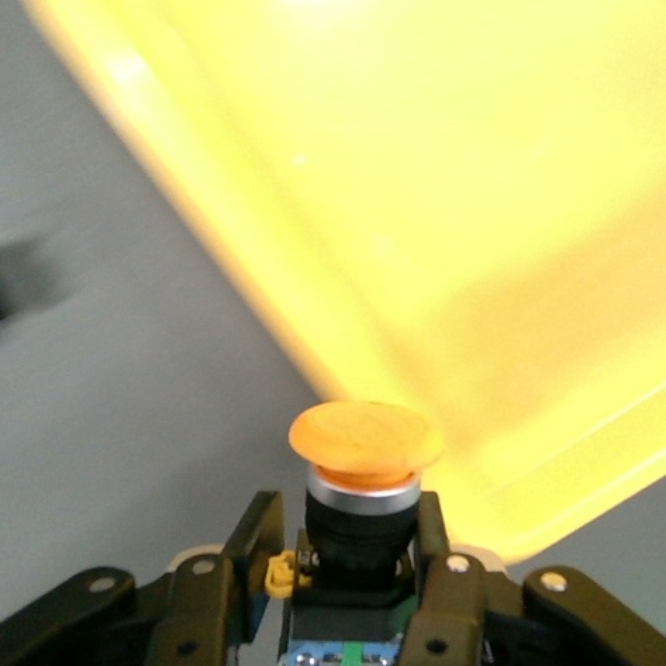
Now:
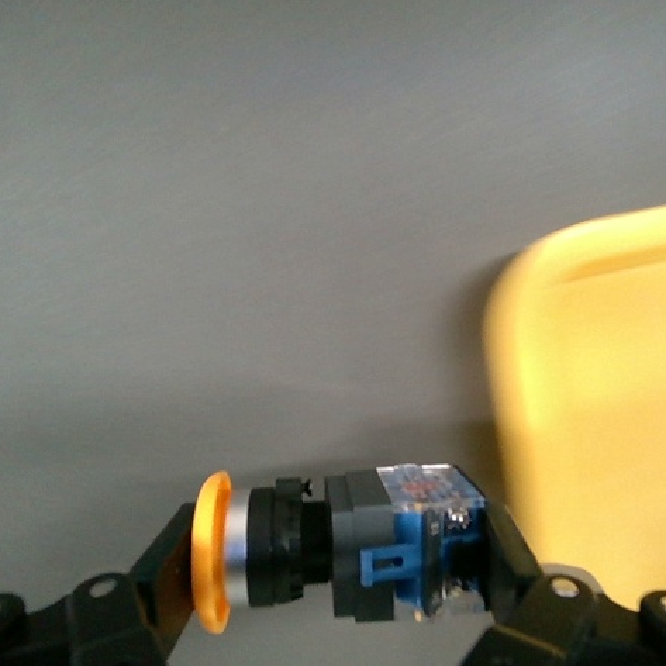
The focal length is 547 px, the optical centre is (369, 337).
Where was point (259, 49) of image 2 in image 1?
out of view
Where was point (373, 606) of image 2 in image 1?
moved
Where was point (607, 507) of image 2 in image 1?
[313, 184]
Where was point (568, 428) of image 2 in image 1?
[229, 115]
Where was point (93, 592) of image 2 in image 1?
on the gripper
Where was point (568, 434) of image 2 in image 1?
[232, 121]
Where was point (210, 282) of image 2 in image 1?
out of view
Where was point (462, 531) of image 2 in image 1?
moved
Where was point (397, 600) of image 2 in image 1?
moved
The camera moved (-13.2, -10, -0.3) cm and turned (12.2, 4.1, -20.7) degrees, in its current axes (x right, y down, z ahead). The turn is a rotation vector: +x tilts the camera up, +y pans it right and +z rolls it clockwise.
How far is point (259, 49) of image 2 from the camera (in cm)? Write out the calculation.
In image 1: out of view, so can't triangulate
Depth by eye ≈ 20.4 cm
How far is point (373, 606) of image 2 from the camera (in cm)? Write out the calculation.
In image 1: it moved, so can't triangulate
Depth by eye ≈ 13.6 cm
